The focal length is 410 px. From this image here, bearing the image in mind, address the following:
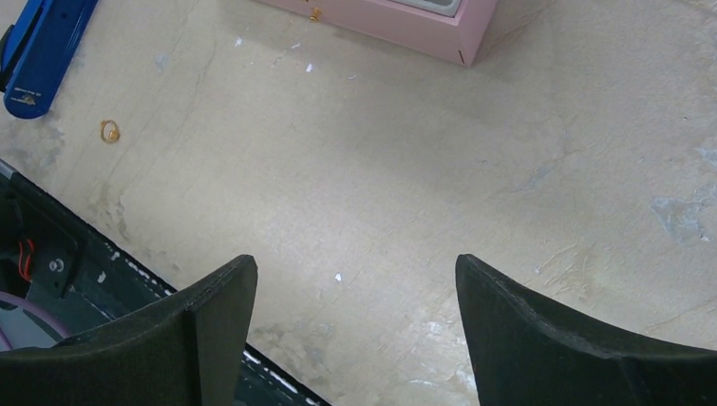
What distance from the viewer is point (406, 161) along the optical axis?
0.30 m

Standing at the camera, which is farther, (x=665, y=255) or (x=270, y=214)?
(x=270, y=214)

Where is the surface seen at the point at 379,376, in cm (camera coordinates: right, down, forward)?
(1.6, 13.4, 31.3)

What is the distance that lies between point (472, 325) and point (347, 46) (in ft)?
0.82

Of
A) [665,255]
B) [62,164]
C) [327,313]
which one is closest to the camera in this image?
[665,255]

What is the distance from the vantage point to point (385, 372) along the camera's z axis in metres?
0.31

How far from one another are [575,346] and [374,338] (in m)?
0.26

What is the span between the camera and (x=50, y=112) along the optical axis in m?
0.43

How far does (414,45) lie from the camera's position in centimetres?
28.1

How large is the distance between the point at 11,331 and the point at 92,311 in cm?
13.1

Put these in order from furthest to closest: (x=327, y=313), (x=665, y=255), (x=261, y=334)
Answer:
(x=261, y=334) → (x=327, y=313) → (x=665, y=255)

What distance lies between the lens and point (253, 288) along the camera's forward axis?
0.14 metres

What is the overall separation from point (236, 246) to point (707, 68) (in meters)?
0.35

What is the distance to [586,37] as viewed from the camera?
261 millimetres

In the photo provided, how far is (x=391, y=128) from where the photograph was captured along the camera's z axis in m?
0.31

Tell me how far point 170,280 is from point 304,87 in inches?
8.52

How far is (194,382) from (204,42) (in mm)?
336

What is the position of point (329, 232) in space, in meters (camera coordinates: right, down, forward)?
(-0.023, 0.023, 0.325)

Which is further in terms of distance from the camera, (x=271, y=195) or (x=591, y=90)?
(x=271, y=195)

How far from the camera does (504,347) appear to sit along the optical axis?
99 millimetres

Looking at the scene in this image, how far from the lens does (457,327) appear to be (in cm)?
29.2

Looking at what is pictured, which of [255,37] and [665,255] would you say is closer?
[665,255]

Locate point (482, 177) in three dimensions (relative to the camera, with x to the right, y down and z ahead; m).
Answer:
(0.085, -0.017, 0.284)
